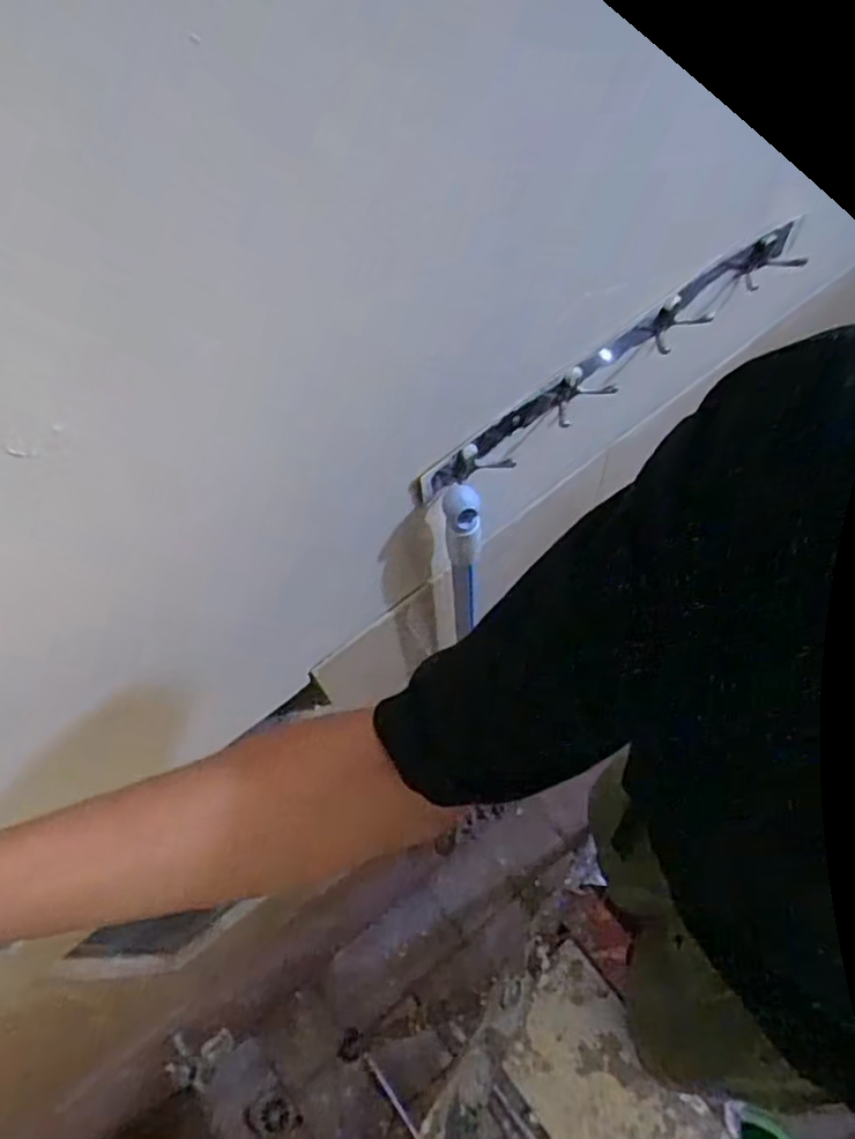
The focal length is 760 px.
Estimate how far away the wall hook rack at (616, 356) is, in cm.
57.7
